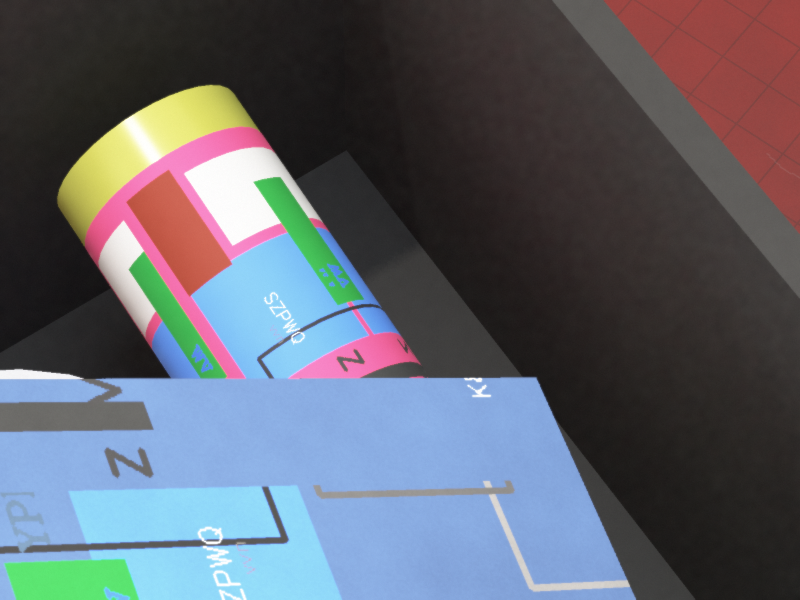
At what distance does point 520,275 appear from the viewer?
38.23 inches

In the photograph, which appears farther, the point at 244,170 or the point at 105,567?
the point at 244,170

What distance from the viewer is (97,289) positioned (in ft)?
3.386

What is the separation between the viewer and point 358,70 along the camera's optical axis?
39.53 inches

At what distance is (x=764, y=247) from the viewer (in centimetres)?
79.8

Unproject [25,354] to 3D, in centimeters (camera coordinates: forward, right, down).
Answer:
(102.6, -11.8, 1.7)

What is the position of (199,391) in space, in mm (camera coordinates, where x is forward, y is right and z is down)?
(746, -46, 21)

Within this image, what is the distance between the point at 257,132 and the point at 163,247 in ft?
0.159

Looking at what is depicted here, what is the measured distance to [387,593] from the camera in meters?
0.733

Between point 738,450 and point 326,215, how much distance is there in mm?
212

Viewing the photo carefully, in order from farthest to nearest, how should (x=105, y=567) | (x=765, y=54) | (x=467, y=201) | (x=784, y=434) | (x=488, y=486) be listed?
(x=765, y=54) > (x=467, y=201) > (x=784, y=434) > (x=488, y=486) > (x=105, y=567)

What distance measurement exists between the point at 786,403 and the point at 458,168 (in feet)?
0.556

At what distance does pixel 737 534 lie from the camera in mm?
923

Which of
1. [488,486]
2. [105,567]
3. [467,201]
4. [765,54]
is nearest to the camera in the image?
[105,567]

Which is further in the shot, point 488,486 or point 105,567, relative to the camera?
point 488,486

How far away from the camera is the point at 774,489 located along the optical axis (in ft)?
2.878

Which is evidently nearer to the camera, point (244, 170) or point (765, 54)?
point (244, 170)

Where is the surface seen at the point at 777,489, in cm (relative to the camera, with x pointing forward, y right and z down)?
(87.5, 10.2, 5.1)

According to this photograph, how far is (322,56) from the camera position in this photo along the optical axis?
1.001 meters

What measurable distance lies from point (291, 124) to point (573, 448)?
0.442 ft

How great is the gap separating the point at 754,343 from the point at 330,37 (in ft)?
0.709

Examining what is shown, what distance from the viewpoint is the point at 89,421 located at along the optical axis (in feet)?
2.378

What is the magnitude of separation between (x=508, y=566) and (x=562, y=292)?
0.660ft
